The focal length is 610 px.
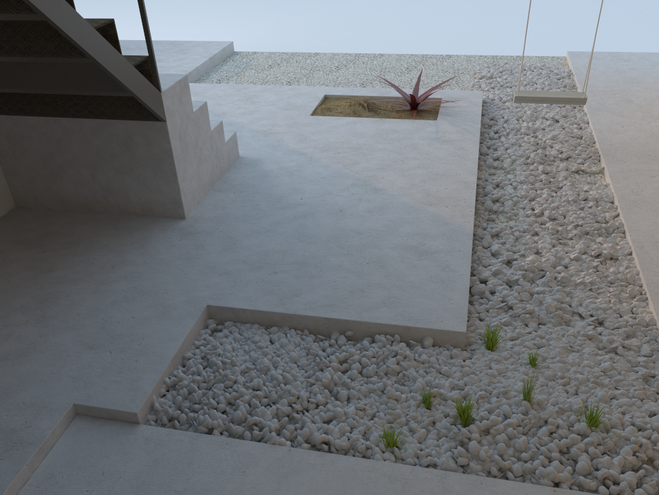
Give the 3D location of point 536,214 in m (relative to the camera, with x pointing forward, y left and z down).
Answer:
(3.68, -1.24, -0.20)

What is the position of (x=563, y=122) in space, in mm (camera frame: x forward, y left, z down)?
(4941, -1849, -984)

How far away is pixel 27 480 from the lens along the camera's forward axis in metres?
2.08

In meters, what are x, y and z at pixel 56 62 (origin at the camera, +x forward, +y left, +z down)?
(2.97, 1.29, -0.87)

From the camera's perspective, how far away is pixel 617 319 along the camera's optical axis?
2767mm

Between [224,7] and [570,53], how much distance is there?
28.7 feet

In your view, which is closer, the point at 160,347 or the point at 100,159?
the point at 160,347

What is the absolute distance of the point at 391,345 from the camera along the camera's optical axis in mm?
2683

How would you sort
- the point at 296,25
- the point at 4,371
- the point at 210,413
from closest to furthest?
the point at 210,413, the point at 4,371, the point at 296,25

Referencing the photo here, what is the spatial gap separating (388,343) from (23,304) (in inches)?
68.9

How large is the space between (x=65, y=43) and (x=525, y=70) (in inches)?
188

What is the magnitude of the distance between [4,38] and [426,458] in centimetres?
244

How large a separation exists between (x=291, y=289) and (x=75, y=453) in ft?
3.92

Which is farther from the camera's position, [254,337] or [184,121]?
[184,121]

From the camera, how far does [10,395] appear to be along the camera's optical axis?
93.4 inches

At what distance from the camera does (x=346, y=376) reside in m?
2.52

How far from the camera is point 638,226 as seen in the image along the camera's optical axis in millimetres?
3441

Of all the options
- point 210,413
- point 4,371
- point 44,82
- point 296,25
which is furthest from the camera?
point 296,25

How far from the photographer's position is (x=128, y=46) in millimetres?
7339

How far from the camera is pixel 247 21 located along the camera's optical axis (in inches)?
472

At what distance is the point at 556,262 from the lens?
10.3 feet

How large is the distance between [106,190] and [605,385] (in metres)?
2.84

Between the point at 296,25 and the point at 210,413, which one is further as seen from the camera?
the point at 296,25
